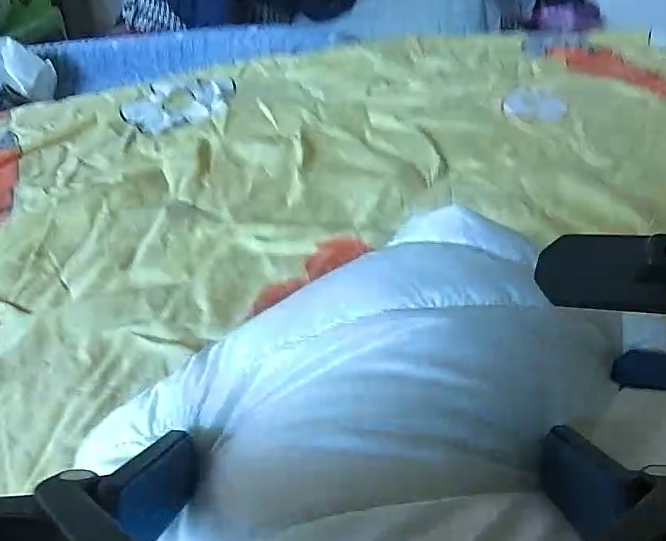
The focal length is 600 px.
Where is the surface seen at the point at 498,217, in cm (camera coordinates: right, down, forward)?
(9.6, -3.1, 34.3)

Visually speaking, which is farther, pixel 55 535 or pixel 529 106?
pixel 529 106

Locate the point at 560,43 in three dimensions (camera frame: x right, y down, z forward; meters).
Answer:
(0.251, -0.259, 0.614)

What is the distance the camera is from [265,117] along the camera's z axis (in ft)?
1.539

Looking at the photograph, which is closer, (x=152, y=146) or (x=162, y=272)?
(x=162, y=272)

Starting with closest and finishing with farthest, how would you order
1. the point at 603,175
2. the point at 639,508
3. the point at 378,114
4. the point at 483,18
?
the point at 639,508, the point at 603,175, the point at 378,114, the point at 483,18

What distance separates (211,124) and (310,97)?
0.090 m

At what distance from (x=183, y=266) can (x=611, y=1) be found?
1.939 meters

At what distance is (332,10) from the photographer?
1.398m

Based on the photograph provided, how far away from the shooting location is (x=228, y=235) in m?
0.345

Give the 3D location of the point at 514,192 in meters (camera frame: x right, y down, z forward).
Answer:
(0.113, -0.050, 0.366)

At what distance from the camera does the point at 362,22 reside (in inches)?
56.68

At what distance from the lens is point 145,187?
1.299 ft

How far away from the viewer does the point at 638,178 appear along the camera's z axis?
0.378 metres

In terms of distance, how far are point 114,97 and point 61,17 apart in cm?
176.3

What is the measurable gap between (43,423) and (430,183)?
10.36 inches

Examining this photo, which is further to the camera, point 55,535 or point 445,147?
point 445,147

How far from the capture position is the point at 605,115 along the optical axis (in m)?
0.458

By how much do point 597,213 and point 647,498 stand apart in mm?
289

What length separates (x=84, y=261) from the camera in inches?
13.16

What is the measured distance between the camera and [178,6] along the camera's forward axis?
4.174ft

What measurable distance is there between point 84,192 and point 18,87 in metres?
0.322

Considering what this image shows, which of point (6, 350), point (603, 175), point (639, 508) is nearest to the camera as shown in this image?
point (639, 508)
